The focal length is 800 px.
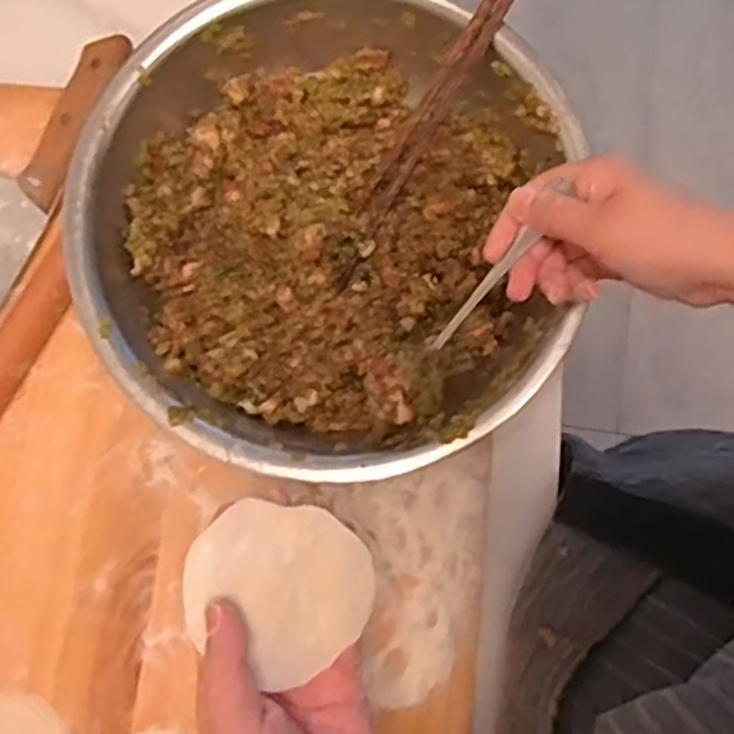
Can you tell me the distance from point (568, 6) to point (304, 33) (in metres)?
0.943

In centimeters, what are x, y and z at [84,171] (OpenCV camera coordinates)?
(-15.9, -11.1, 46.2)

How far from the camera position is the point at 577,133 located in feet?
1.473

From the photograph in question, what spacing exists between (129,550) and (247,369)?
0.463 ft

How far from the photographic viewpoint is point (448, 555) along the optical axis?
0.509 metres

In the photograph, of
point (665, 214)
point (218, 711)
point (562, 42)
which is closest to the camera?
point (218, 711)

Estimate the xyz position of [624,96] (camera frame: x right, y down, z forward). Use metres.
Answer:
(0.432, -0.453, 1.290)

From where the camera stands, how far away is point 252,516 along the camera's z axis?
37.3 cm

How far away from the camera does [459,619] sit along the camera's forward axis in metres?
0.505

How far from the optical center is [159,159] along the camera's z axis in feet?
1.619

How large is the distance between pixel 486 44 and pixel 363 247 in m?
0.141

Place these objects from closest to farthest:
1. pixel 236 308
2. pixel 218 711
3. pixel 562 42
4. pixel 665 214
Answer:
pixel 218 711 → pixel 665 214 → pixel 236 308 → pixel 562 42

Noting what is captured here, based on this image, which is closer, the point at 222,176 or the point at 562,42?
the point at 222,176

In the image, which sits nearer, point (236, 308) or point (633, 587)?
point (633, 587)

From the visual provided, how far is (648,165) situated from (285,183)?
982mm

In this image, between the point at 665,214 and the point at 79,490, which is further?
the point at 79,490

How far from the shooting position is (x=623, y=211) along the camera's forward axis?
0.371 m

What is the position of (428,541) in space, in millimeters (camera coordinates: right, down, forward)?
(39, 108, 510)

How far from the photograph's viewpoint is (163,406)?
17.67 inches

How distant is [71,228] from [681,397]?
3.466 feet

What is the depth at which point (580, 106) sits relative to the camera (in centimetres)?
129.0

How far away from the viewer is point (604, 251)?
0.377 m

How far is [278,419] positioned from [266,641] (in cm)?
14.2
